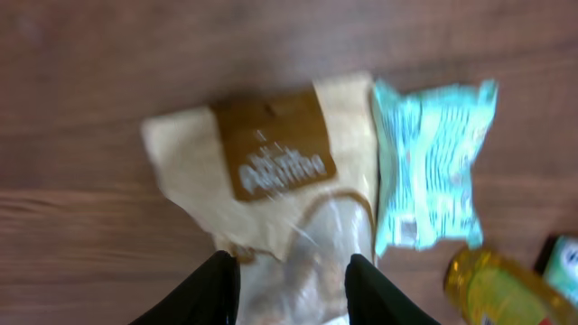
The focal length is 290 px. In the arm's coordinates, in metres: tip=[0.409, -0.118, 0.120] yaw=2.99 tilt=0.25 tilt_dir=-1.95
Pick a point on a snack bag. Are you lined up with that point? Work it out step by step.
Snack bag: at (432, 122)
Going straight down, the gripper lands at: (280, 189)
Offset right in the image ≈ 0.095 m
Offset up in the image ≈ 0.041 m
Image right, in the arm's axes = (cos(yaw), sin(yaw)) = (cos(2.99), sin(2.99)) = (-0.989, 0.151)
Image up, in the arm's axes = (-sin(yaw), cos(yaw)) = (-0.151, -0.989)
Move = offset right · image right + offset up · image up = 0.095 · (-0.989, 0.151) + 0.041 · (-0.151, -0.989) = (-0.100, -0.026) m
New position = tip + move = (0.409, -0.118) + (-0.100, -0.026) = (0.309, -0.144) m
Length of the move = √((-0.100)² + (-0.026)²) = 0.103 m
Lined up (within 0.02 m)? 0.103 ≥ 0.02, so no
